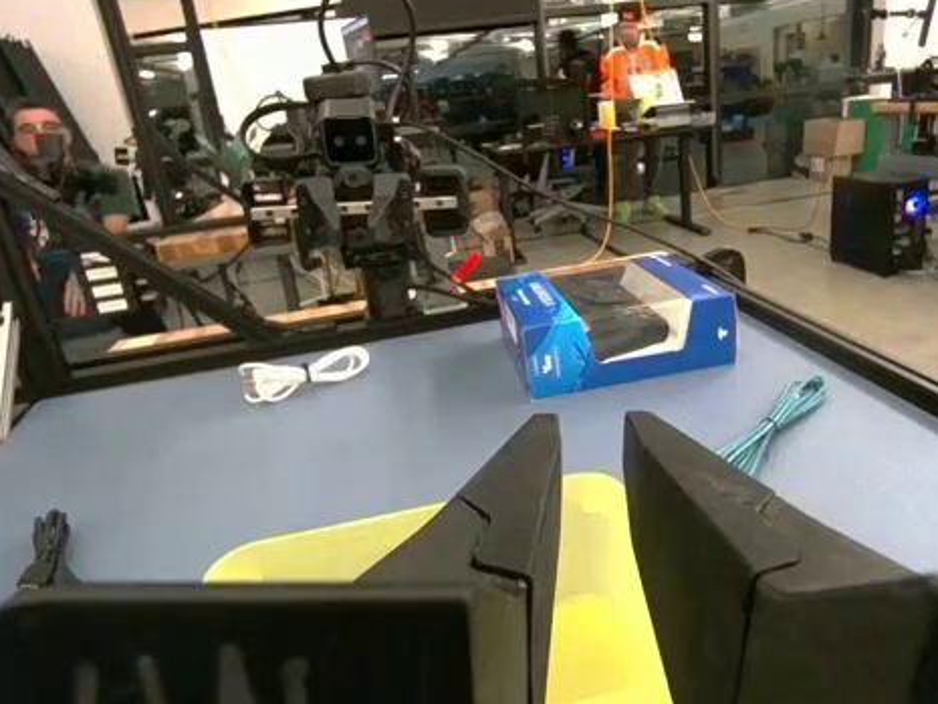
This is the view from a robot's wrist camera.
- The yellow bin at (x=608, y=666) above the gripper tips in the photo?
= no
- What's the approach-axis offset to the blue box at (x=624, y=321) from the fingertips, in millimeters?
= 421
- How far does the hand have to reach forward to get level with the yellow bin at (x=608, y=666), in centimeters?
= 12.2
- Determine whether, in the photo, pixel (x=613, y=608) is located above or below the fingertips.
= below
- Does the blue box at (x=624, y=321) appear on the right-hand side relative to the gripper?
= yes
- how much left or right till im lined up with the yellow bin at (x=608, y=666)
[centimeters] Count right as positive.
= +1.7
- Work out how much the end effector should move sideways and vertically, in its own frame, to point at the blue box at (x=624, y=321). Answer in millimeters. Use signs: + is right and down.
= [+54, +123]
